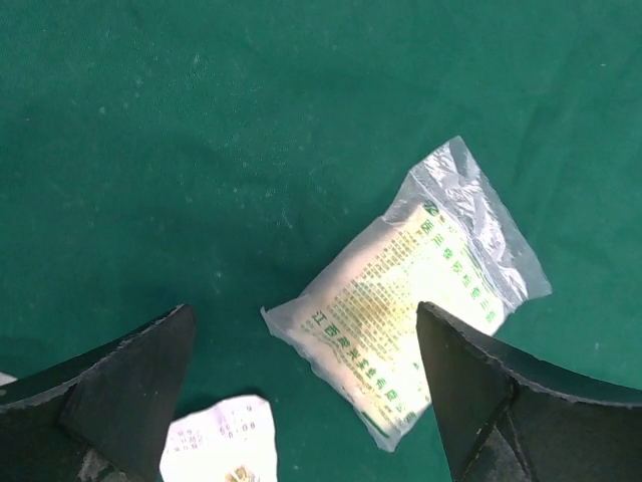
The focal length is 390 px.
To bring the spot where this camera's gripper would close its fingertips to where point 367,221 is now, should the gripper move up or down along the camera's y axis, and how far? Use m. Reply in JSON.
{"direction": "up", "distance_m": 0.035}

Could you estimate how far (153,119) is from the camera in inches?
6.07

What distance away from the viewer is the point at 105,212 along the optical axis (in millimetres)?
152

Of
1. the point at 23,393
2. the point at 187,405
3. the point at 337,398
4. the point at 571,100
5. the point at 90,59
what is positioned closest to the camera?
the point at 23,393

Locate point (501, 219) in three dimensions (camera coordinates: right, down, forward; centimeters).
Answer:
(9.1, -1.3, 20.5)

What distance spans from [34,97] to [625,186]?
11.89 inches

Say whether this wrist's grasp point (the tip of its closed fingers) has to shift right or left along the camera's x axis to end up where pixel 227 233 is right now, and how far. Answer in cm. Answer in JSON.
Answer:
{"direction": "left", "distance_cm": 3.5}

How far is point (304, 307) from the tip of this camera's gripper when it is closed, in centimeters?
1.4

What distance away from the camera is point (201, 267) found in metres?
0.16

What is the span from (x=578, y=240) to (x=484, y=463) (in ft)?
0.60

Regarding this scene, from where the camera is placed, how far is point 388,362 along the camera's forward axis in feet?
0.57

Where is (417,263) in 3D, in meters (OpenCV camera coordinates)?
(0.039, 0.008, 0.171)

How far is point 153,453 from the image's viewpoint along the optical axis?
10.9 centimetres

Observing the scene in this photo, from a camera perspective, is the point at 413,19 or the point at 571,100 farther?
the point at 571,100

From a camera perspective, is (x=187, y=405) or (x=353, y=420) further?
(x=353, y=420)

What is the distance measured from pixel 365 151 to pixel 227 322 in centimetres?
9.9

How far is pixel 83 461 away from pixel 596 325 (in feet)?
0.88

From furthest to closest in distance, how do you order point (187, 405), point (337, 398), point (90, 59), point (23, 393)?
point (337, 398) → point (187, 405) → point (90, 59) → point (23, 393)

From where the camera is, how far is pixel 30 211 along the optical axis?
144 millimetres

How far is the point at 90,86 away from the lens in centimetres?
14.7

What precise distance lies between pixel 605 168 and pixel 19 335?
0.30 metres

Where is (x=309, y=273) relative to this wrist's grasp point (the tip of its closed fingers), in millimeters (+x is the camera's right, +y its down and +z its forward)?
(0, -11, 31)

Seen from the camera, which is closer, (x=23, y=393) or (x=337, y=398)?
(x=23, y=393)

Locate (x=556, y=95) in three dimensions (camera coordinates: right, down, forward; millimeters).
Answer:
(125, -81, 211)

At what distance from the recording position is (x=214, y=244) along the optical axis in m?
0.17

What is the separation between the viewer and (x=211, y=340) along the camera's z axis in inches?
6.62

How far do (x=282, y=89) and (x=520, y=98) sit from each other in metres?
0.13
